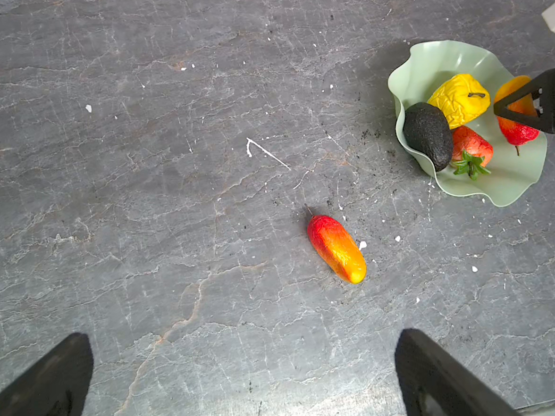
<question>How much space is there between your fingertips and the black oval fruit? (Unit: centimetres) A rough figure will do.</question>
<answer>41 centimeters</answer>
